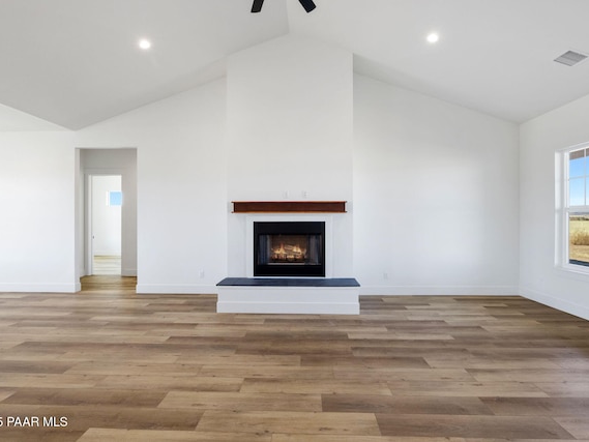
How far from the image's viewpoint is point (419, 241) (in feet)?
18.4

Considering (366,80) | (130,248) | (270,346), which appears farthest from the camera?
(130,248)

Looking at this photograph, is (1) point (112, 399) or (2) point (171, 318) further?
(2) point (171, 318)

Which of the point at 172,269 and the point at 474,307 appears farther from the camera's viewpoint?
the point at 172,269

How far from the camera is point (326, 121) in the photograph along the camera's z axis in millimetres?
4881

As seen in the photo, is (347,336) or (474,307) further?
(474,307)

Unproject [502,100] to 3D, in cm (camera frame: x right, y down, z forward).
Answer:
(296, -171, 495)

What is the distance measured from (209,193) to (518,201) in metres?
4.95

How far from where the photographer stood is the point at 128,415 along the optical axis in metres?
2.14

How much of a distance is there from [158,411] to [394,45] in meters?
4.61

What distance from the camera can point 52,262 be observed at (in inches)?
225

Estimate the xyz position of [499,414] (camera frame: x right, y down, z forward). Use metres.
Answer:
(1.26, 1.19, 2.14)

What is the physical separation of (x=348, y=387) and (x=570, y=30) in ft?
12.2

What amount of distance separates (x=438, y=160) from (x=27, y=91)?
18.9ft

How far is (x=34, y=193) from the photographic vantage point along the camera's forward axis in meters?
5.75

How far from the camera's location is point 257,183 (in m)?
4.94

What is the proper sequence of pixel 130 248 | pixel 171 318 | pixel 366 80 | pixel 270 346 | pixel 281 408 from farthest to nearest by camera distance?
pixel 130 248 > pixel 366 80 > pixel 171 318 > pixel 270 346 > pixel 281 408

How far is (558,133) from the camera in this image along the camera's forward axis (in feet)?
15.3

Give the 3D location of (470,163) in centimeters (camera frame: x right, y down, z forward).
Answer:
(281, -93, 557)

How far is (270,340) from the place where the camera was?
3482 millimetres

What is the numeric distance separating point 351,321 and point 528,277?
10.4 ft

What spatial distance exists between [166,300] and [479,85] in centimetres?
537

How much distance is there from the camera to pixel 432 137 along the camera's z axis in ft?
18.4
